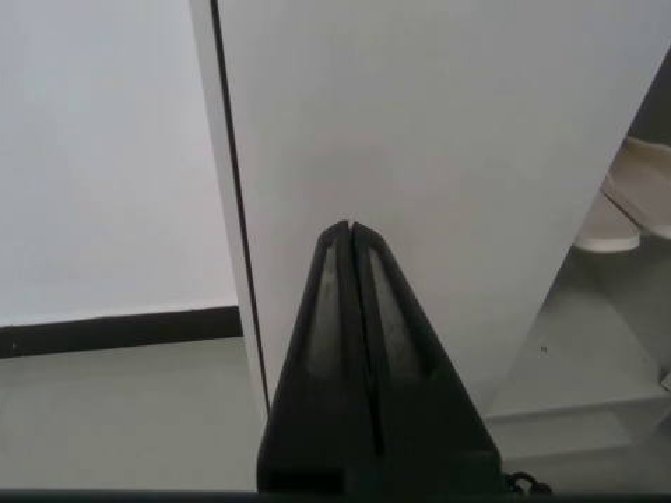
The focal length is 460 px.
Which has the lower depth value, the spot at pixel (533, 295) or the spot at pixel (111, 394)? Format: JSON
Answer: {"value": "spot at pixel (533, 295)"}
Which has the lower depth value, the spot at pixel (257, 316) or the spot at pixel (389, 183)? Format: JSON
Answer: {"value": "spot at pixel (389, 183)"}
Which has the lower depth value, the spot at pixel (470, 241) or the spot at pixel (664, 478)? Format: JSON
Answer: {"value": "spot at pixel (470, 241)"}
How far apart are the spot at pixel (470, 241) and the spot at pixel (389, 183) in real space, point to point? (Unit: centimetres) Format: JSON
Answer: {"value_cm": 8}
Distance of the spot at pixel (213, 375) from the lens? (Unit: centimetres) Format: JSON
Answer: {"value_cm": 64}
